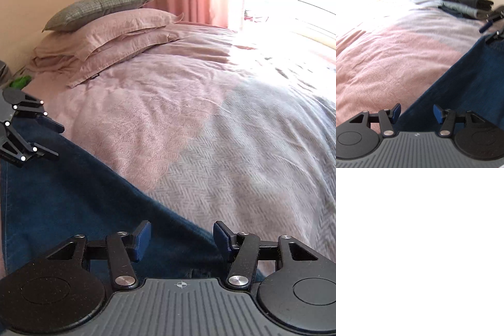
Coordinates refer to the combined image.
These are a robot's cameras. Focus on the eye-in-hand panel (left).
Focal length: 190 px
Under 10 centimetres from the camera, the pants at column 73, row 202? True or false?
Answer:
False
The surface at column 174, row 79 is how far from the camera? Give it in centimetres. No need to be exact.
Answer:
44 centimetres
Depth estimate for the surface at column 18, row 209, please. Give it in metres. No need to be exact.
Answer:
0.19 metres
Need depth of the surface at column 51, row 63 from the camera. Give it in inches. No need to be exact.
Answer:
27 inches
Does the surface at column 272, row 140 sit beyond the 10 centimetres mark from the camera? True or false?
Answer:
True
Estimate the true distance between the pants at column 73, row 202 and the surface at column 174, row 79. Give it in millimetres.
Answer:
369 millimetres
